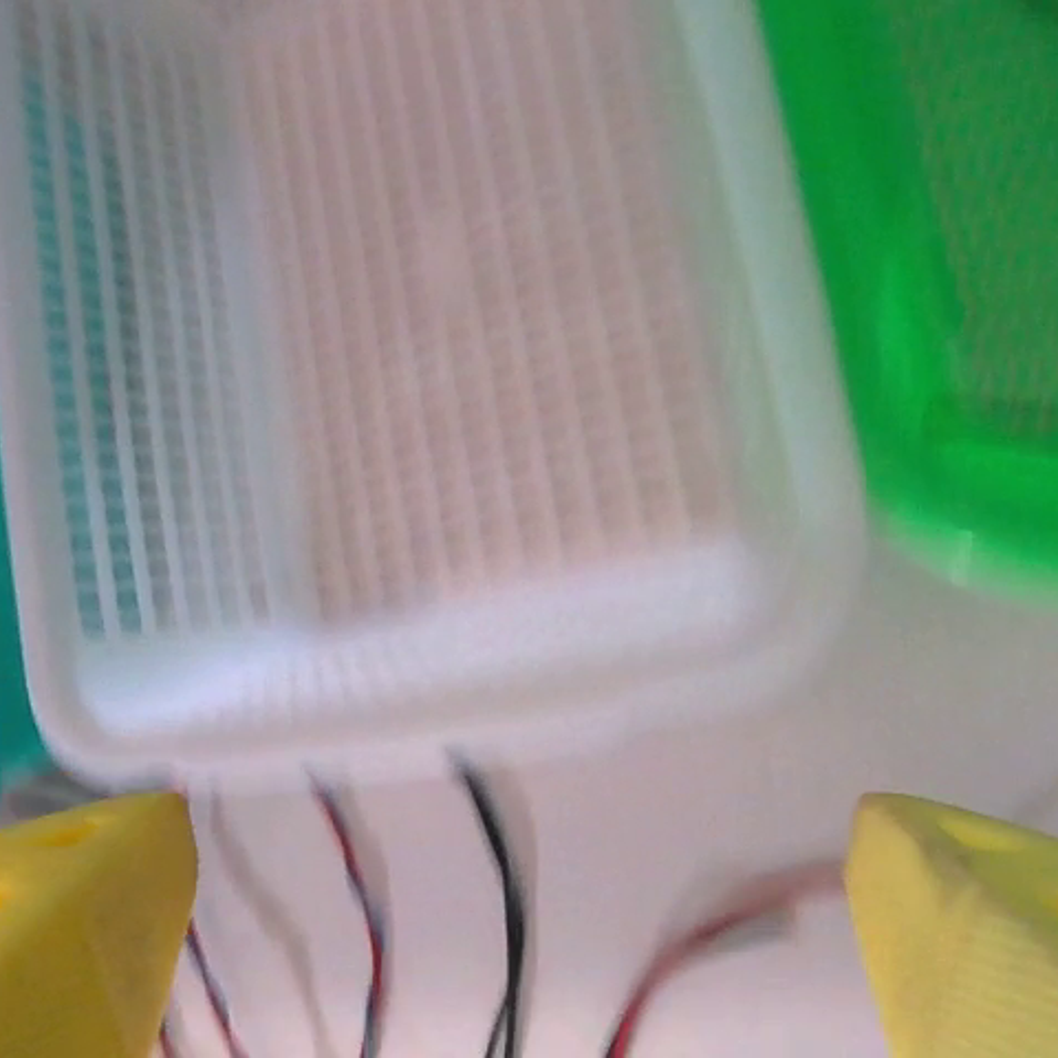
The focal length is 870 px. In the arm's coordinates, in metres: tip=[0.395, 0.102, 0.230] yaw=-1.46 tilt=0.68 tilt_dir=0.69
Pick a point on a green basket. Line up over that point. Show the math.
Green basket: pixel (1010, 155)
Spot straight below the gripper: (720, 718)
Gap right in the picture ~ 0.075 m
Gap up in the picture ~ 0.165 m
Picture right, in the arm's axes = (cos(yaw), sin(yaw)) = (cos(-1.46), sin(-1.46)) = (0.111, -0.994)
Picture up, in the arm's axes = (-sin(yaw), cos(yaw)) = (0.994, 0.111)
Move = gap right * picture right + gap up * picture up = 0.075 * (0.111, -0.994) + 0.165 * (0.994, 0.111) = (0.172, -0.056) m
Goal = tip + move = (0.395, 0.102) + (0.172, -0.056) = (0.567, 0.046) m
Distance to move = sqrt(0.172**2 + (-0.056)**2) = 0.181 m
Lined up before the move (within 0.02 m)? 0.181 >= 0.02, so no
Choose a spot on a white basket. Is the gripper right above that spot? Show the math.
White basket: pixel (422, 439)
Spot straight below the gripper: (720, 718)
Gap right in the picture ~ -0.134 m
Gap up in the picture ~ 0.091 m
Picture right, in the arm's axes = (cos(yaw), sin(yaw)) = (cos(-1.46), sin(-1.46)) = (0.111, -0.994)
Picture up, in the arm's axes = (-sin(yaw), cos(yaw)) = (0.994, 0.111)
Move = gap right * picture right + gap up * picture up = -0.134 * (0.111, -0.994) + 0.091 * (0.994, 0.111) = (0.076, 0.143) m
Goal = tip + move = (0.395, 0.102) + (0.076, 0.143) = (0.471, 0.245) m
Distance to move = sqrt(0.076**2 + 0.143**2) = 0.162 m
Lined up (within 0.02 m)? 0.162 >= 0.02, so no
